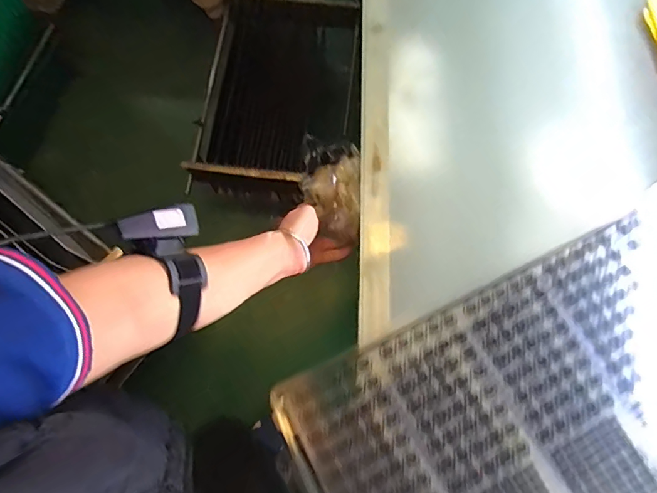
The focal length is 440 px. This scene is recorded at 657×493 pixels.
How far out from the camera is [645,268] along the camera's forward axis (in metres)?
0.762

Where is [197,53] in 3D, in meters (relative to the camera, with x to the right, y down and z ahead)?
(-0.492, -0.726, 1.645)

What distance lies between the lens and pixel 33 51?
139.5 centimetres

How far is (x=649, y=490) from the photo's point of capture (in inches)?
16.49

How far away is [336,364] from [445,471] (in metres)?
0.147

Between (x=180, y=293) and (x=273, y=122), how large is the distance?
1.072m

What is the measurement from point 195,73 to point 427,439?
1.624m

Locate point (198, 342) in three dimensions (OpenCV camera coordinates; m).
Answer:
(-0.361, 0.267, 1.219)

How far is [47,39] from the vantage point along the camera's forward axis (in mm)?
1408

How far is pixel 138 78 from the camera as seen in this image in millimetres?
1639

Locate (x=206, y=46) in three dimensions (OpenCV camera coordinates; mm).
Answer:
(-455, -748, 1640)

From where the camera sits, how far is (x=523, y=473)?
1.389 ft

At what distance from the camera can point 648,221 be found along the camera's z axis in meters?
0.757

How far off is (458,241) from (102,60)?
1.539 metres

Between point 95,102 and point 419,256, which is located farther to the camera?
point 95,102

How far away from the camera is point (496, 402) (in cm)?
44.1

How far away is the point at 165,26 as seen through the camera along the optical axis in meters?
1.597

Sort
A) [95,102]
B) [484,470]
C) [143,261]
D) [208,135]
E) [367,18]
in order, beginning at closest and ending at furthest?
[143,261], [484,470], [367,18], [208,135], [95,102]

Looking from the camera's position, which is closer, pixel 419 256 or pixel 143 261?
pixel 143 261

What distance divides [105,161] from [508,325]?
5.451 feet

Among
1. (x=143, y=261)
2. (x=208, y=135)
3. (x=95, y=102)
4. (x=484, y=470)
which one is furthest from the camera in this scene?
(x=95, y=102)

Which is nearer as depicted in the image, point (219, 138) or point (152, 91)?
point (219, 138)

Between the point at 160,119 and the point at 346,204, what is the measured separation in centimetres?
142.6
